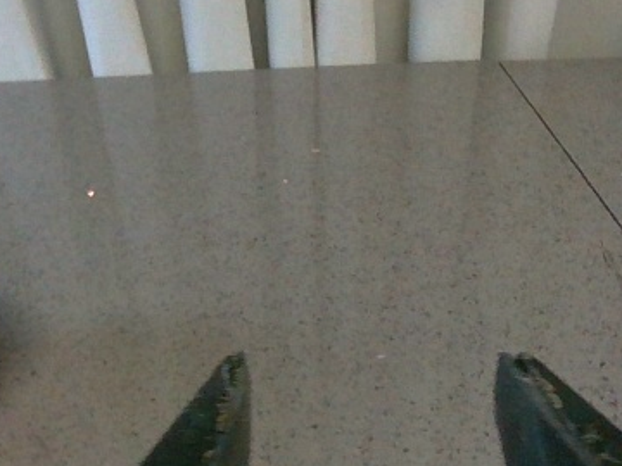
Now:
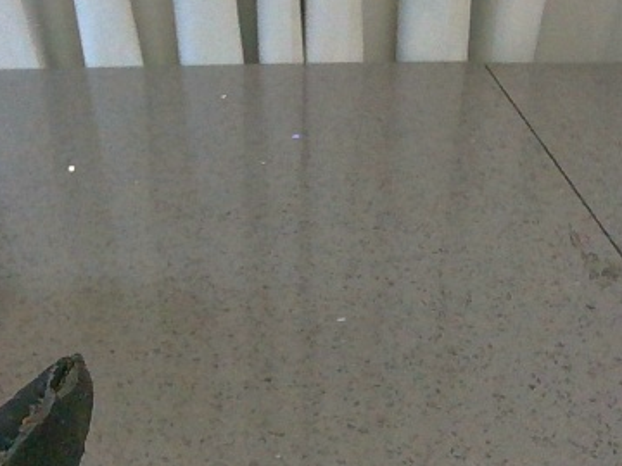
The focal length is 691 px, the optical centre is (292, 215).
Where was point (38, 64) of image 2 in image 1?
[45, 76]
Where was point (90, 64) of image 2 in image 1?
[98, 75]
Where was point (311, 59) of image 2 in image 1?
[323, 63]
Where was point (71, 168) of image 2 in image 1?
[90, 193]
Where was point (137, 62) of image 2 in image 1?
[146, 71]
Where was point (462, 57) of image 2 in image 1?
[475, 56]
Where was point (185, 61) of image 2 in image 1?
[195, 68]
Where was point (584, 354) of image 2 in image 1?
out of view
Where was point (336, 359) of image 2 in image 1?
[380, 402]
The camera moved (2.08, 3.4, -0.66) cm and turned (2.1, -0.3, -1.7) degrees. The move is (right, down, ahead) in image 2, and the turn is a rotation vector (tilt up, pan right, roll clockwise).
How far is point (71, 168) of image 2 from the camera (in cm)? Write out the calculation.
Same point in image 1: (90, 193)
Lens distortion: small
With the camera's turn undone = (90, 193) rotated by (-2.1, 0.3, 1.7) degrees = (94, 212)
Parallax in y = 212 - 168 = 44 px
Pixels from centre = 212 - 215 = -3 px
Depth = (focal length × move down - pixels from centre × move ahead) / parallax = (691 × 3.4 - (-3) × (-0.66)) / 44 = (2349.4 - 1.98) / 44 = 2347.42 / 44 = 53.4 cm
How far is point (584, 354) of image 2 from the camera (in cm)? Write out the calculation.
Same point in image 1: out of view, so can't triangulate
Depth ≈ 34.4 cm
